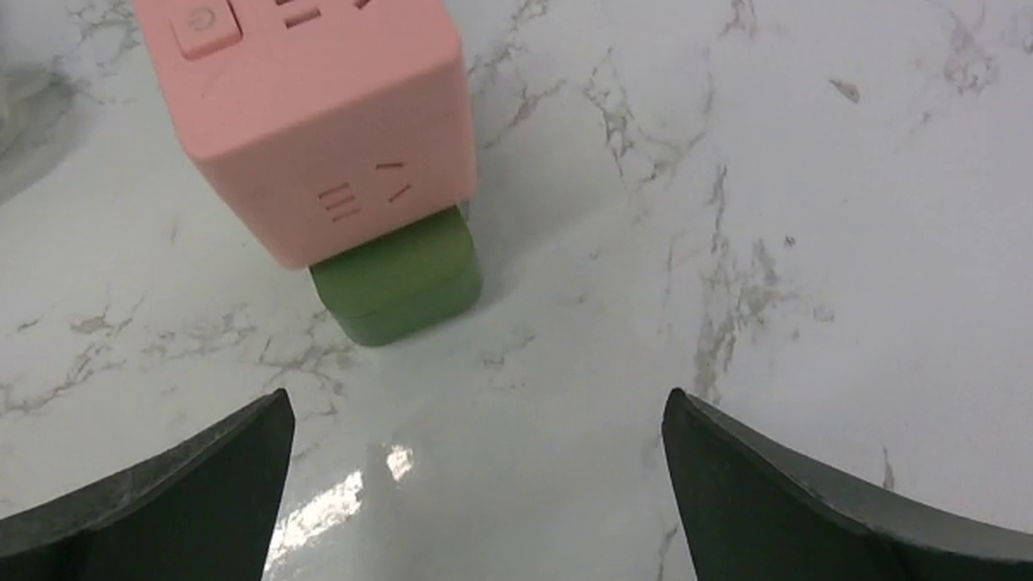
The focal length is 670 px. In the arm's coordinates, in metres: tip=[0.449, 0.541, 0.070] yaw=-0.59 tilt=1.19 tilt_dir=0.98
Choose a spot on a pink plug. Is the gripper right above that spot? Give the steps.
Pink plug: pixel (304, 41)
Spot straight below the gripper: (479, 446)
Gap right in the image ≈ -0.034 m
Gap up in the image ≈ 0.069 m
Image right, in the arm's axes = (cos(yaw), sin(yaw)) = (cos(-0.59), sin(-0.59)) = (0.831, -0.556)
Image up, in the arm's axes = (-sin(yaw), cos(yaw)) = (0.556, 0.831)
Move = gap right × image right + gap up × image up = -0.034 × (0.831, -0.556) + 0.069 × (0.556, 0.831) = (0.010, 0.076) m
Target = tip + move = (0.449, 0.541) + (0.010, 0.076) = (0.459, 0.617) m
Length of the move = √(0.010² + 0.076²) = 0.077 m
Lined up (within 0.02 m)? 0.077 ≥ 0.02, so no
